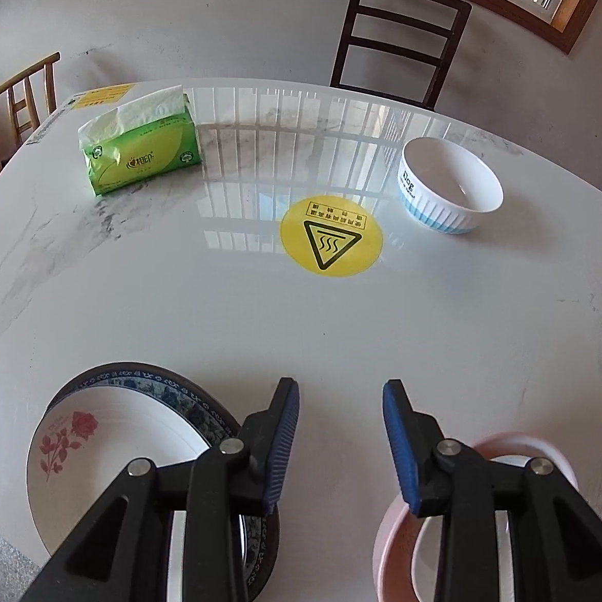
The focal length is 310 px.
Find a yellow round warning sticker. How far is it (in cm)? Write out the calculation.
Position in the image: (332, 236)
Endpoints: (282, 220), (379, 252)
Size in the image = √((379 − 282)² + (252 − 220)²) = 102 px
Real size ≈ 9.9 cm
Depth = focal length × real size / size in the image = 310 × 9.9 / 102 = 30.1 cm
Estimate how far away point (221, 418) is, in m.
0.182
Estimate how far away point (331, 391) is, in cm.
23.1
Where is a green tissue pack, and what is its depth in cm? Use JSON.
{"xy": [146, 137], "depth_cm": 24.7}
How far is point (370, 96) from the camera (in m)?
0.451
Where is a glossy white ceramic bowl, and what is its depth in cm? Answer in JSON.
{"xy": [448, 188], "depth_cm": 34.2}
